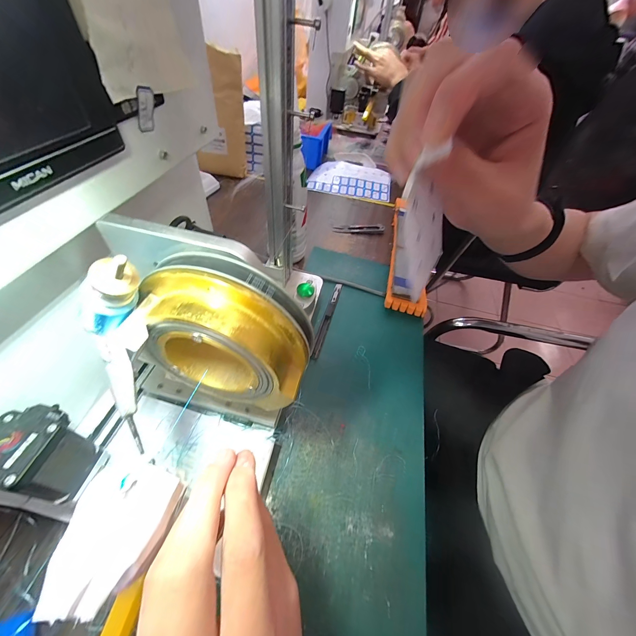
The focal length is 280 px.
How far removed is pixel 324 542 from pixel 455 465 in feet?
0.797

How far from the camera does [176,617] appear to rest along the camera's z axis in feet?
0.358

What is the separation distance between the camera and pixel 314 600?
0.743 ft

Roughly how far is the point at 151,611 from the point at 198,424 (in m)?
0.171

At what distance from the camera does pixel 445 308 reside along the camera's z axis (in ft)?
4.565

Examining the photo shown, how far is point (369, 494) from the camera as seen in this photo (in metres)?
0.276

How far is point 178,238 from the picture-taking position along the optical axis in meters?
0.170

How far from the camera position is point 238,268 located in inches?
6.52

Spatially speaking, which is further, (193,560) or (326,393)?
(326,393)

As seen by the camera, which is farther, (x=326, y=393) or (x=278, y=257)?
(x=278, y=257)

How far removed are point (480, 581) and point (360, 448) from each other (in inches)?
8.24

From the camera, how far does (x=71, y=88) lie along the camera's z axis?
0.515 ft

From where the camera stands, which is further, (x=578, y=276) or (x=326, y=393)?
(x=578, y=276)

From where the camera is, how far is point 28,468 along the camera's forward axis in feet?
0.572

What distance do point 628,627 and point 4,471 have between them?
423mm

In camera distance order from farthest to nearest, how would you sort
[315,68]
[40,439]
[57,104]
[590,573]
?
[315,68], [590,573], [40,439], [57,104]

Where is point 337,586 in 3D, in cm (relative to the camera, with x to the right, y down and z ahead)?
(1.6, 22.1, 23.3)

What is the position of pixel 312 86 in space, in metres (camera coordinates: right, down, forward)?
(-0.016, -0.645, 0.787)

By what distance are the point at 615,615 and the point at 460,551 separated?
0.518ft

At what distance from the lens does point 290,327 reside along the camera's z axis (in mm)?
171

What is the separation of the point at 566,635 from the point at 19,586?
0.429m

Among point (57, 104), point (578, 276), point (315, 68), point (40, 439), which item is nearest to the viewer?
point (57, 104)

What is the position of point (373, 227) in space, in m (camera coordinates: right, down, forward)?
(0.112, -0.182, 0.572)
